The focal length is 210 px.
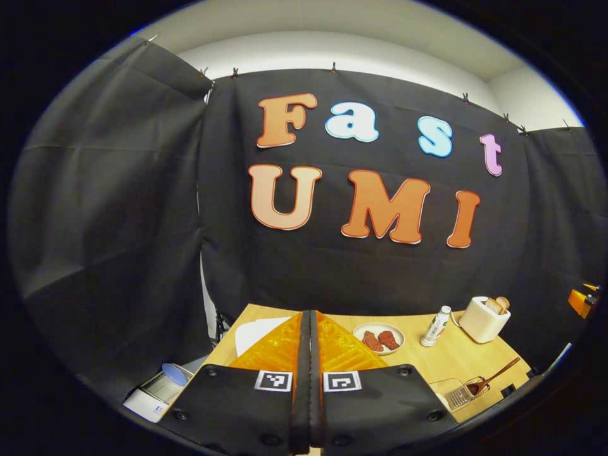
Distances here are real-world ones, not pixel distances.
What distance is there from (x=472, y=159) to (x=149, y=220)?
141.7cm

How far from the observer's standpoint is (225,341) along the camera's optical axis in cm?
51.6

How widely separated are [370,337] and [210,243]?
852 mm

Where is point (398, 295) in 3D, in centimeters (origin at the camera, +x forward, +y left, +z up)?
(78.8, -41.7, -34.2)

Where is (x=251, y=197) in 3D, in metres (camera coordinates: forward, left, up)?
(0.846, 0.229, 0.151)

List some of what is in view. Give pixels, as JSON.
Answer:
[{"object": "light wooden table", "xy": [441, 364]}]

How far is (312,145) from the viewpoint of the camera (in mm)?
762

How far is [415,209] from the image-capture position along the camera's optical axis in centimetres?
73.0

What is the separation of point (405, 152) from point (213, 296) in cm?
125.7

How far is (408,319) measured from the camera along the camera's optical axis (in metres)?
0.665

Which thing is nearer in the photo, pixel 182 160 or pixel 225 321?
pixel 182 160

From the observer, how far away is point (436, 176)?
695 mm

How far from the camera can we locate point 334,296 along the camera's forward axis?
2.763 feet

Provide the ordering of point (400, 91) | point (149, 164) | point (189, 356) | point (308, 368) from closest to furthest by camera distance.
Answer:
1. point (308, 368)
2. point (149, 164)
3. point (400, 91)
4. point (189, 356)

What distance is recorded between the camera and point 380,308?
0.809 meters

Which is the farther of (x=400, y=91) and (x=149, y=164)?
(x=400, y=91)

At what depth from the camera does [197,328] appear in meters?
0.927

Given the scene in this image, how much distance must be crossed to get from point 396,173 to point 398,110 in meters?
0.348
